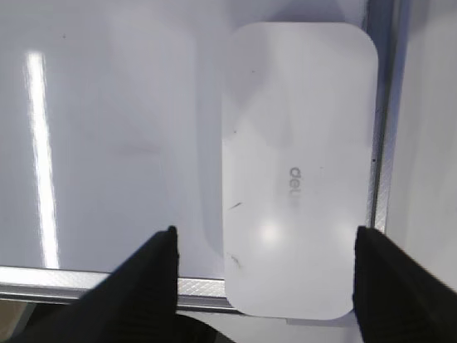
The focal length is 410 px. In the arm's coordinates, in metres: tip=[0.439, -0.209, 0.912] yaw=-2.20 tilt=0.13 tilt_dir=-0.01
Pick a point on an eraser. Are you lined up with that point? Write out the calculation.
Eraser: at (298, 170)
Going straight down, the gripper lands at: (269, 194)
Gap right in the image ≈ 0.012 m
Gap up in the image ≈ 0.011 m
Image right, in the arm's axes = (cos(yaw), sin(yaw)) = (cos(-2.20), sin(-2.20)) = (-0.589, -0.808)
Image up, in the arm's axes = (-sin(yaw), cos(yaw)) = (0.808, -0.589)
Move = gap right * image right + gap up * image up = 0.012 * (-0.589, -0.808) + 0.011 * (0.808, -0.589) = (0.002, -0.016) m
Goal = tip + move = (0.439, -0.209) + (0.002, -0.016) = (0.441, -0.225) m
Distance to move = sqrt(0.002^2 + (-0.016)^2) = 0.016 m
Lined up (within 0.02 m)? 0.016 < 0.02, so yes
